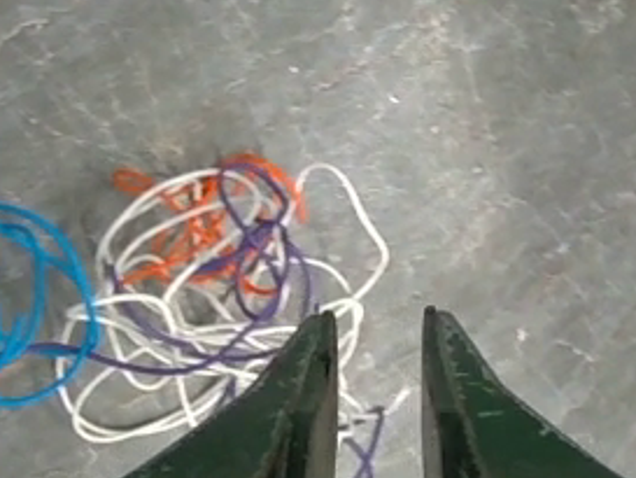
is pixel [364, 66] behind pixel [634, 24] depth-wise
Write 1 for yes and 0 for no.
=> 0
Next: pixel [318, 399] or pixel [574, 185], which is closer to the camera?
=> pixel [318, 399]
How far apart are pixel [364, 66] and pixel [634, 24] in real space, point to point? Use cm. A rough figure will do. Say it as you would aloud.
=> fourteen centimetres
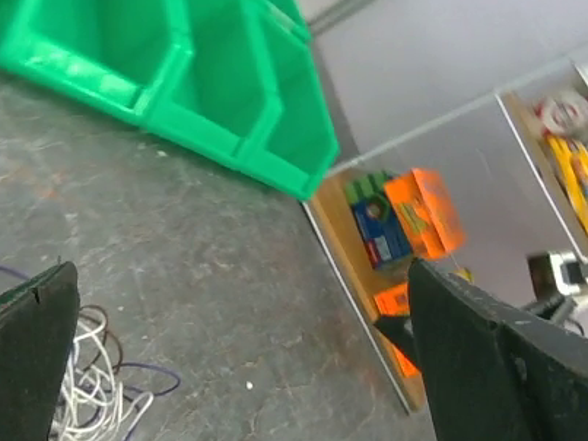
is pixel [559, 89] behind pixel [184, 121] depth-wise
Write 1 for yes and 0 for no.
=> 1
Next: pixel [390, 130] or pixel [53, 146], which is closer to the camera?
=> pixel [53, 146]
How far apart are pixel [216, 308] and pixel [184, 121] in real space, point to point? Use cm. A rough figure will do. Say it as you would aloud.
=> fifteen centimetres
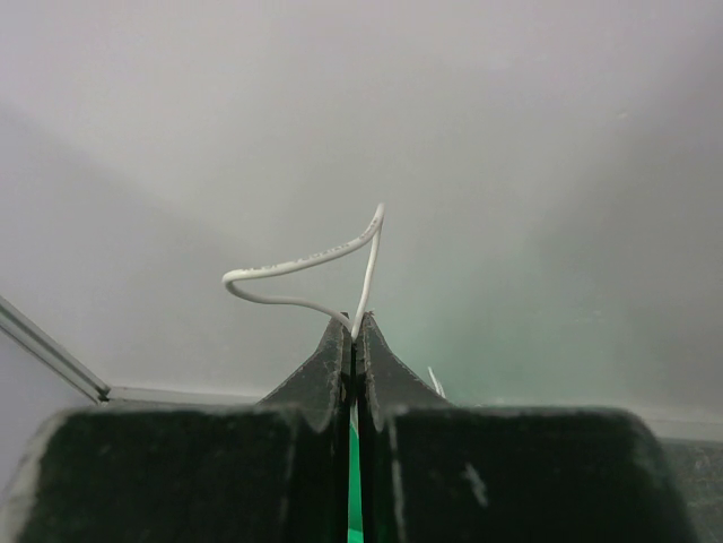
is pixel [295, 121] behind pixel [488, 335] depth-wise
Write 1 for yes and 0 for no.
=> 0
Next: pixel [325, 43] or pixel [359, 153], which is closer to the camera?
=> pixel [325, 43]
How far apart are pixel [494, 171] and pixel [359, 153] in real space, point to point? Use cm. A rough figure will do. Say it as you would aloud.
=> eleven centimetres
